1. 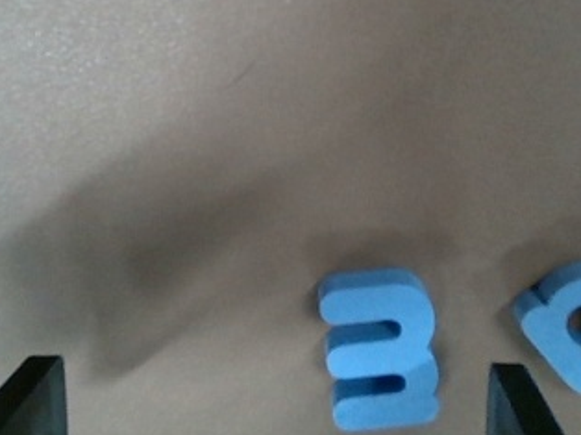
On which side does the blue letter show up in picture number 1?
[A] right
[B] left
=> A
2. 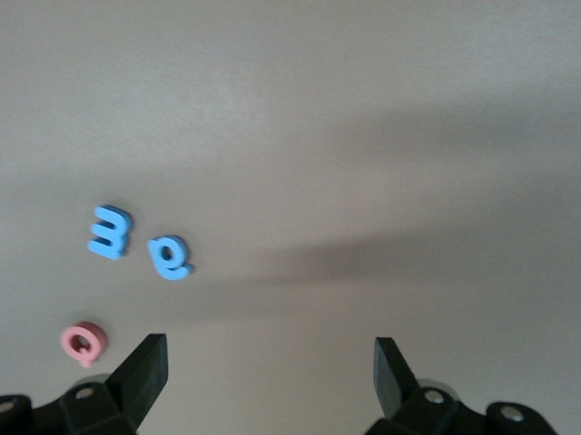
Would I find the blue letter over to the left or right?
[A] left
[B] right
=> A
